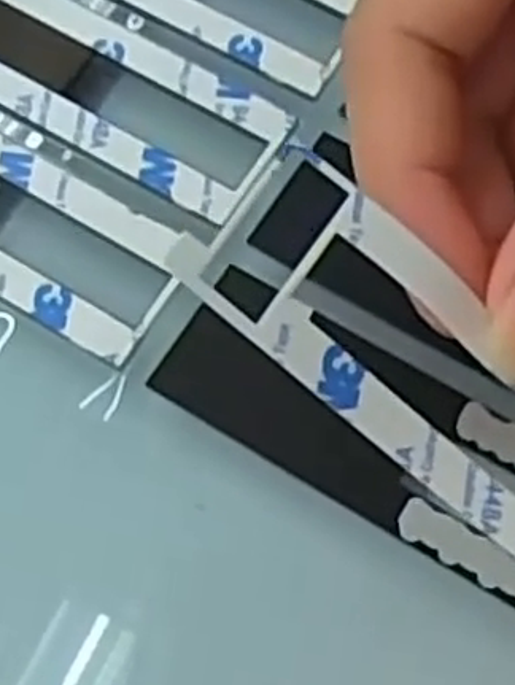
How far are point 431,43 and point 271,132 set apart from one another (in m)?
0.051

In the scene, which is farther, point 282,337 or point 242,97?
point 242,97

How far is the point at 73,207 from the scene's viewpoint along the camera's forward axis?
0.200 meters

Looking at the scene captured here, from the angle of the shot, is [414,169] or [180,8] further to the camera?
[180,8]

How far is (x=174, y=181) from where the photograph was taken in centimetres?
20.1

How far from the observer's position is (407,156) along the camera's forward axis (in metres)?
0.161

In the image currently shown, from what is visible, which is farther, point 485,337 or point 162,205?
point 162,205

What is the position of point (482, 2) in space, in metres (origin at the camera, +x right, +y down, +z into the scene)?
(0.032, -0.049, 0.159)

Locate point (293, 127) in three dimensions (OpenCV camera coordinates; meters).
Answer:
(0.007, -0.040, 0.206)

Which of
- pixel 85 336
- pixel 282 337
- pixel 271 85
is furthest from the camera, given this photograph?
pixel 271 85

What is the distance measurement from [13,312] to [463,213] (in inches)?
3.16

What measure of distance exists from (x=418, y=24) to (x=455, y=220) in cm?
2.8

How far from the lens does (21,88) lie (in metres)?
0.209

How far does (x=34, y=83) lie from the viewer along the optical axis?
209 mm

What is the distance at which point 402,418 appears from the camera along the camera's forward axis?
15.6cm

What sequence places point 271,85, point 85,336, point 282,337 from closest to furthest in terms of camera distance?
1. point 282,337
2. point 85,336
3. point 271,85

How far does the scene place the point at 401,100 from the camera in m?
0.160

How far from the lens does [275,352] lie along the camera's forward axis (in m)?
0.149

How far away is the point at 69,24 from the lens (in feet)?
0.708

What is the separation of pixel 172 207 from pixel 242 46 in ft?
0.124

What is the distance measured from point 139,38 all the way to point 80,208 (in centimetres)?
3.9

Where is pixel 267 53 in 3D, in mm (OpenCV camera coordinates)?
(2, -56, 213)

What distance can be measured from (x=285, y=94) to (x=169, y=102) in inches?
0.88
